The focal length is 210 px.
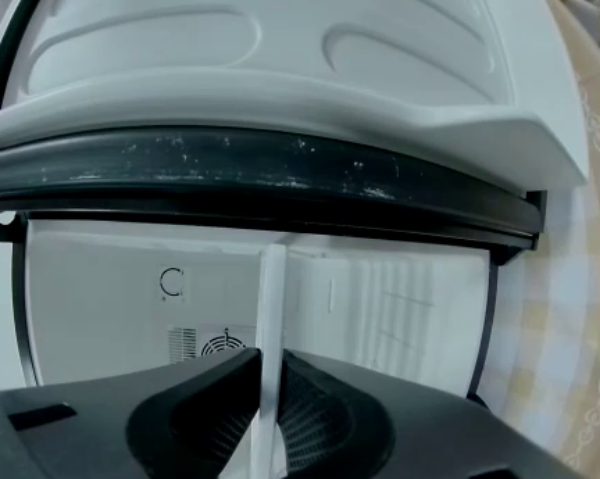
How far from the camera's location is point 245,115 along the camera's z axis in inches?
2.92

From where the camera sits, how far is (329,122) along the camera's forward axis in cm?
8.0

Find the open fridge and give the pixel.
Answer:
(100, 300)

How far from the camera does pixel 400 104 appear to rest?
0.261 ft

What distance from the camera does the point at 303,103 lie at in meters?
0.07

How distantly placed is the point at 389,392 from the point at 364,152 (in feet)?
0.31

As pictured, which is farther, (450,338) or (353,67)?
(450,338)

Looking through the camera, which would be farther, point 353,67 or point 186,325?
point 186,325

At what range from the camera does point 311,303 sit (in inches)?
14.80

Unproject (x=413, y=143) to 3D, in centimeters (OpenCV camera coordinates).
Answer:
(5.4, -4.5, 9.2)

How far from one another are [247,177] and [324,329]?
0.36 meters

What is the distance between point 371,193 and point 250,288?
29.1 centimetres

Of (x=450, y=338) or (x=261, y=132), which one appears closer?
(x=261, y=132)

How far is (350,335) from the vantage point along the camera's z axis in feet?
1.27

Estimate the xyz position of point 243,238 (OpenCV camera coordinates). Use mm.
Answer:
(-38, -1, 138)

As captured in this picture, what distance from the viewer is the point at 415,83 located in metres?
0.10

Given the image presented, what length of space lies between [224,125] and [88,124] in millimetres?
64

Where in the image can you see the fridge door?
(278, 11)

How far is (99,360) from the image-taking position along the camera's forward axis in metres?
0.23
